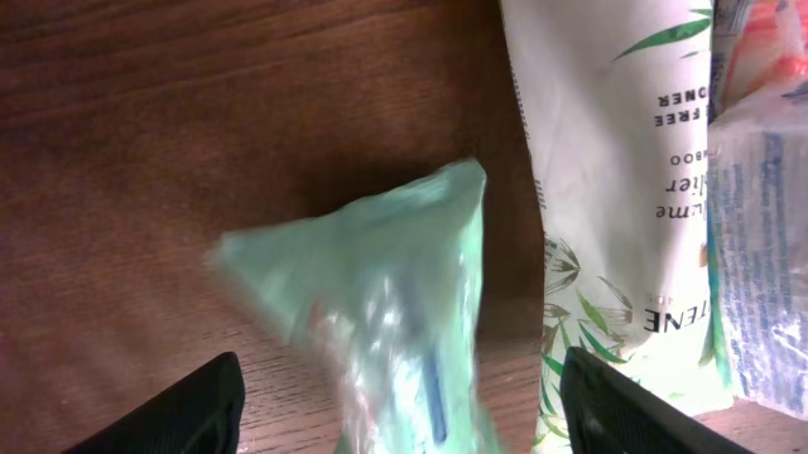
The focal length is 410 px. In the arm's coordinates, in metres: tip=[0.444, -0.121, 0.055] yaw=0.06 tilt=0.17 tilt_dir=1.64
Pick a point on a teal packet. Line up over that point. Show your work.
Teal packet: at (360, 276)
Where the gripper would land: (402, 343)
Gap right in the picture: about -0.012 m
Gap up in the picture: about 0.015 m
Picture right, in the arm's axes = (cos(yaw), sin(yaw)) = (cos(0.06), sin(0.06)) = (0.998, 0.060)
Picture up, in the arm's axes = (-sin(yaw), cos(yaw)) = (-0.060, 0.998)
Move = gap right * picture right + gap up * picture up = -0.012 * (0.998, 0.060) + 0.015 * (-0.060, 0.998) = (-0.013, 0.014) m
Goal = tip + move = (0.444, -0.121) + (-0.013, 0.014) = (0.431, -0.107) m
Distance to move = sqrt((-0.013)^2 + 0.014^2) = 0.019 m
Lined up to begin with (within 0.02 m)? 0.019 < 0.02, so yes
